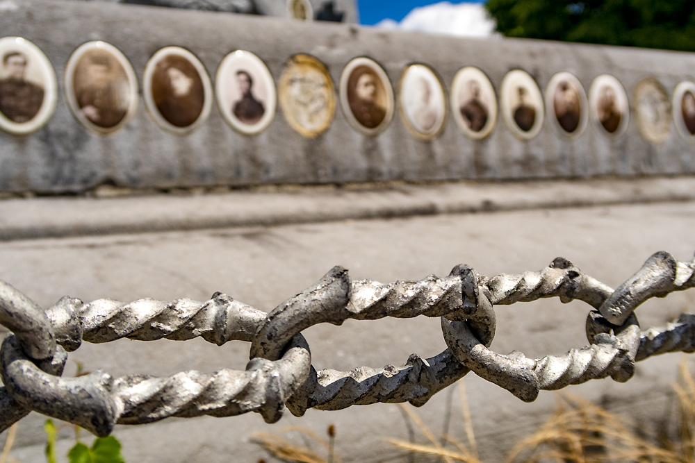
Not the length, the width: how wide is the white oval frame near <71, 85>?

6.7 centimetres

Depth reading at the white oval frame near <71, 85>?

68.0 centimetres

